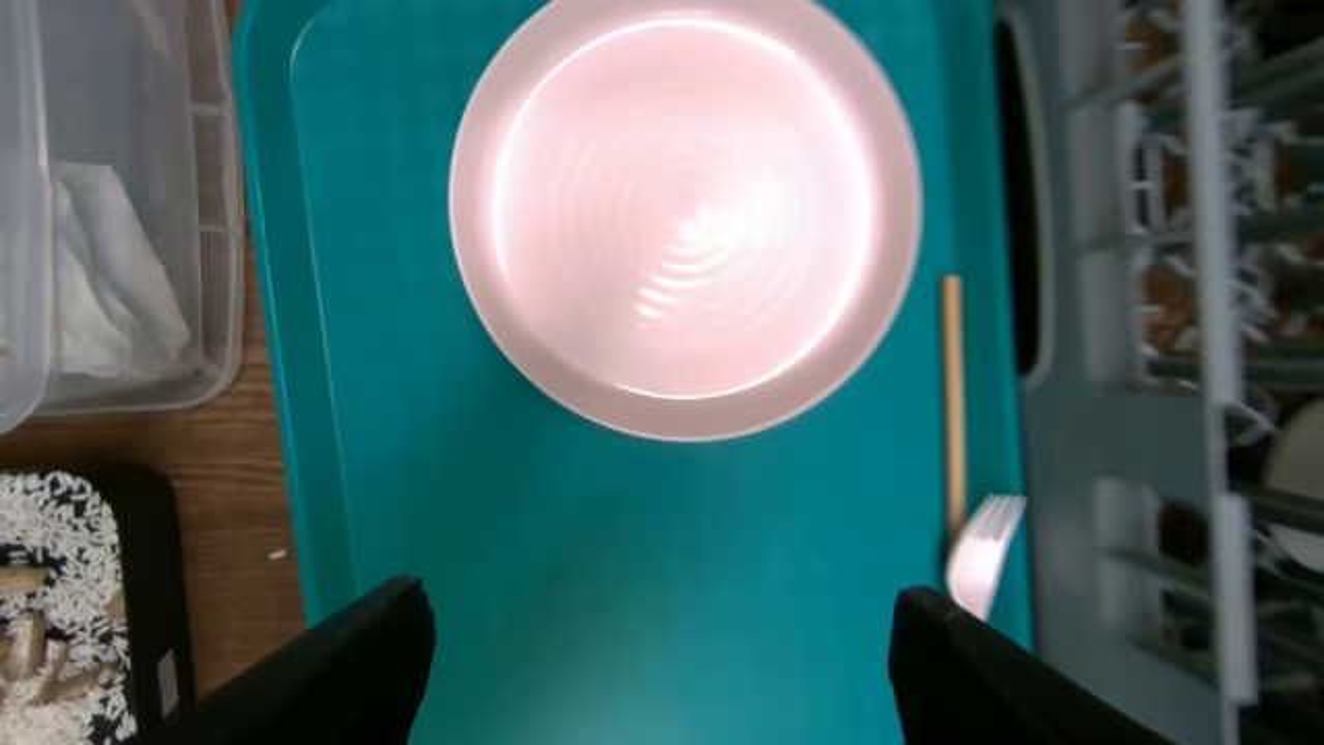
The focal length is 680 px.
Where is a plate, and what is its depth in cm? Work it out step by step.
Position in the image: (687, 164)
Edges: (452, 220), (919, 220)
Apparent size = 919 - 452 = 467 px
Actual size ≈ 18.7 cm
Distance from the camera = focal length × actual size / apparent size = 680 × 18.7 / 467 = 27.2 cm
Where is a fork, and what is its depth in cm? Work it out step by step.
Position in the image: (977, 557)
Edges: (957, 544), (1004, 559)
Apparent size = √((1004 - 957)² + (559 - 544)²) = 49 px
Actual size ≈ 2.1 cm
Distance from the camera = focal length × actual size / apparent size = 680 × 2.1 / 49 = 29.1 cm
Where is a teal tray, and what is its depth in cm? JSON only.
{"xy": [665, 580], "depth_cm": 29.3}
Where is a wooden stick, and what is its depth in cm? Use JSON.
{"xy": [954, 338], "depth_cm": 29.4}
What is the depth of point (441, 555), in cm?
28.4
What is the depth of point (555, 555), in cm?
28.8
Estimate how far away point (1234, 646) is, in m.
0.21
